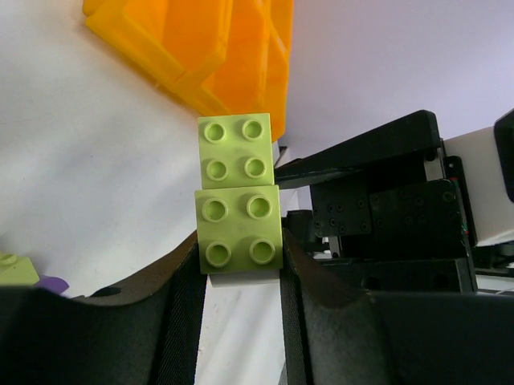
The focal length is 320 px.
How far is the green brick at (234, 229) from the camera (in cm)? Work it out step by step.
True span ≈ 3.3 cm
Edges: (197, 232), (280, 226)
Apparent span = sqrt((280 - 197)^2 + (232 - 226)^2) = 83 px
Distance = focal length * true span / apparent span = 320 * 3.3 / 83 = 12.7 cm
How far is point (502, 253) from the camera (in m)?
0.261
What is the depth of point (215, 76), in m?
0.474
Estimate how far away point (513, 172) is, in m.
0.143
